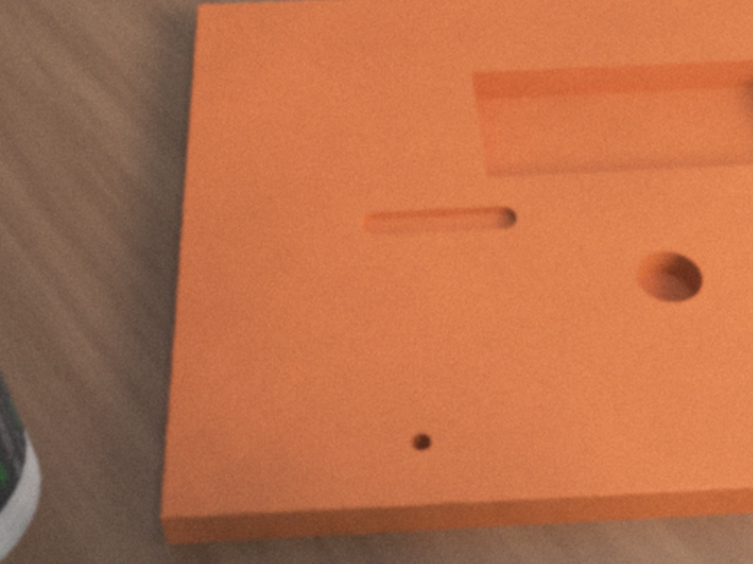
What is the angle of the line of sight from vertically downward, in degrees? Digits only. 39
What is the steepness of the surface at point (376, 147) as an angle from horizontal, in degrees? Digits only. 0
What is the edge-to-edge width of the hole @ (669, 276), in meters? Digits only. 0.02
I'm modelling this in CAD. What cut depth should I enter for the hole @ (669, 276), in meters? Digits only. 0.01
